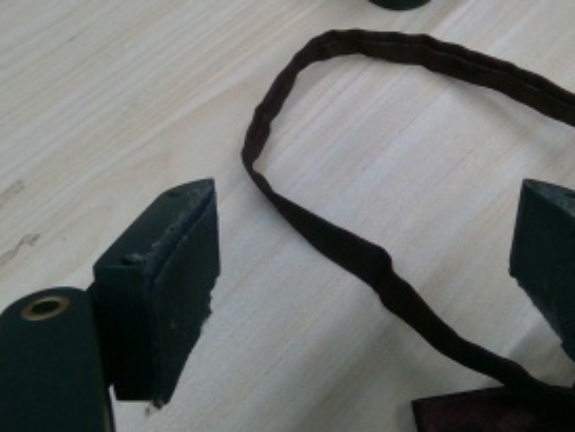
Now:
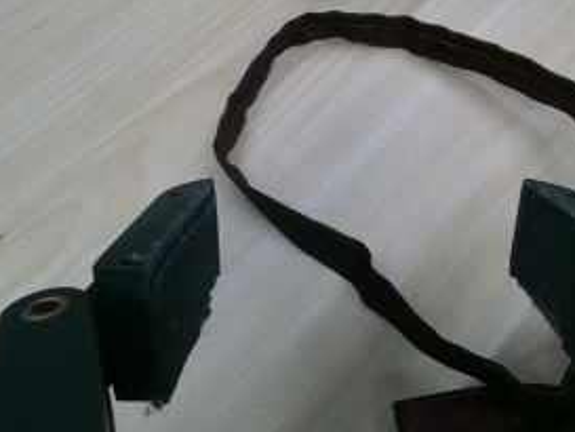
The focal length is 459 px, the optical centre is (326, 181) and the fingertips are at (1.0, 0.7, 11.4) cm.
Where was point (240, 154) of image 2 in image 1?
[265, 163]
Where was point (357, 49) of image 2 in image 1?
[376, 65]
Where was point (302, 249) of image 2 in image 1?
[324, 254]
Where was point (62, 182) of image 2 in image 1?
[94, 186]
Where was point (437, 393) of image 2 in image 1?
[454, 392]
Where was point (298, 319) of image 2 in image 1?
[320, 320]
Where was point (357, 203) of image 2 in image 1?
[377, 211]
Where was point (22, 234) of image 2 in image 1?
[56, 236]
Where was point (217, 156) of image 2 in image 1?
[244, 164]
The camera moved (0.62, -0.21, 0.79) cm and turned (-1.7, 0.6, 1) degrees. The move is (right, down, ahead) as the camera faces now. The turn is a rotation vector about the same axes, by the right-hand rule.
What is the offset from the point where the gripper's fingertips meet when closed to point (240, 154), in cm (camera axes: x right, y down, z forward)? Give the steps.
Same point in image 1: (265, 163)
Lens distortion: small
Corrected for the turn = (265, 163) rotated by (1.7, -0.6, -1) degrees = (260, 150)
Disparity in x = 260 - 240 = 20 px
Pixels from centre = 260 - 326 = -66 px
Depth = (focal length · move right - pixels from centre · move ahead) / disparity = (459 · 0.62 - (-66) · 0.79) / 20 = (284.58 - (-52.14)) / 20 = 336.72 / 20 = 16.8 cm
Right of the camera = (x - centre x) · depth / focal length = (240 - 326) · 16.8 / 459 = -3.1 cm
Down from the camera = (y - centre y) · depth / focal length = (154 - 181) · 16.8 / 459 = -1.0 cm
Offset = (right, down, depth) - fingertips = (-3.1, -1.0, 16.8) - (1.0, 0.7, 11.4) = (-4.1, -1.7, 5.4) cm
Between the fingers? no
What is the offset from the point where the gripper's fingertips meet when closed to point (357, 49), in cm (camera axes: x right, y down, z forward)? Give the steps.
Same point in image 1: (376, 65)
Lens distortion: small, but the point shifts too little to triangulate reliably
Estimated depth ≈ 18.6 cm
Right of the camera = (x - centre x) · depth / focal length = (357 - 326) · 18.6 / 459 = 1.3 cm
Down from the camera = (y - centre y) · depth / focal length = (49 - 181) · 18.6 / 459 = -5.3 cm
Offset = (right, down, depth) - fingertips = (1.3, -5.3, 18.6) - (1.0, 0.7, 11.4) = (0.3, -6.0, 7.2) cm
Between the fingers? no
